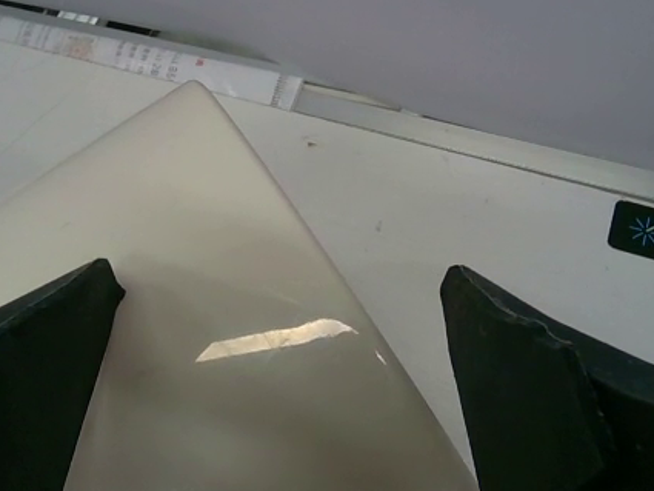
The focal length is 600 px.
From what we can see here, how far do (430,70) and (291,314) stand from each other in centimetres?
31.3

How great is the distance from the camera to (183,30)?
48.9 cm

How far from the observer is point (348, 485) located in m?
0.147

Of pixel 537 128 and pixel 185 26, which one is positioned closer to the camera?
pixel 537 128

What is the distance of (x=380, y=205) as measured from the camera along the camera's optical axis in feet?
1.369

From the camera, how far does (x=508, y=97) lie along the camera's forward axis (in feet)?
1.356

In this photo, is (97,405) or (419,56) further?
(419,56)

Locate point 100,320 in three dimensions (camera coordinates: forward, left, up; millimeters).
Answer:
(140, 53, -18)

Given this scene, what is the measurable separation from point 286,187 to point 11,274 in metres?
0.278

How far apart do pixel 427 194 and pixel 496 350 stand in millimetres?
308

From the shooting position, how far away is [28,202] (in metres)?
0.176

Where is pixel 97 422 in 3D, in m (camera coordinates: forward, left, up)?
(0.149, 0.057, -0.044)

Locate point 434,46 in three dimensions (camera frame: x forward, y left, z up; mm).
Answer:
(392, -71, 131)

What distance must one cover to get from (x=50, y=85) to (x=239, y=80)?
0.535 feet

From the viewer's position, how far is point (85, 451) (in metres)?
0.147

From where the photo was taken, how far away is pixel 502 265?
0.394 metres

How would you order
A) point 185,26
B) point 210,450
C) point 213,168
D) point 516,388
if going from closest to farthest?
point 516,388 < point 210,450 < point 213,168 < point 185,26

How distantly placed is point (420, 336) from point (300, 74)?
23.0 centimetres

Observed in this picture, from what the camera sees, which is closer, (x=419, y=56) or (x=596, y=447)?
(x=596, y=447)

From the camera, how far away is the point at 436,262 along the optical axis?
15.73 inches

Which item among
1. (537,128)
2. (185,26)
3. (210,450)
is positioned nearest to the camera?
(210,450)

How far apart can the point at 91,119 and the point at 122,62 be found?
0.204ft

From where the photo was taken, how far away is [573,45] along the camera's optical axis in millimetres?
346
